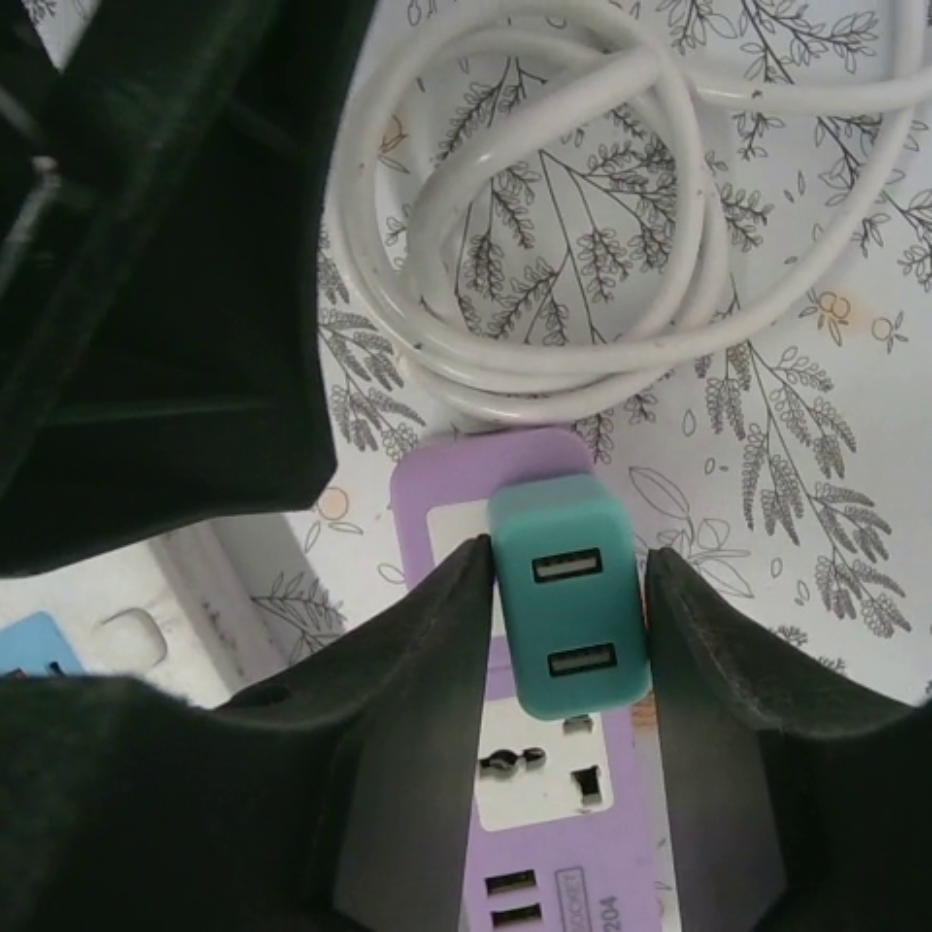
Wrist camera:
(1) Report the depth value at the teal USB charger plug located at [562, 532]. (Unit: centimetres)
Solution: Its depth is about 14.0 centimetres.
(2) how far from the purple socket strip located at [593, 863] are the gripper tips right now
(Unit: centimetres)
Solution: Around 9.5 centimetres, I'd say.
(3) Exercise: find the lateral displacement from the fingertips to the teal USB charger plug located at [562, 532]. (Unit: centimetres)
Solution: 0.1 centimetres to the left to line up with the teal USB charger plug located at [562, 532].
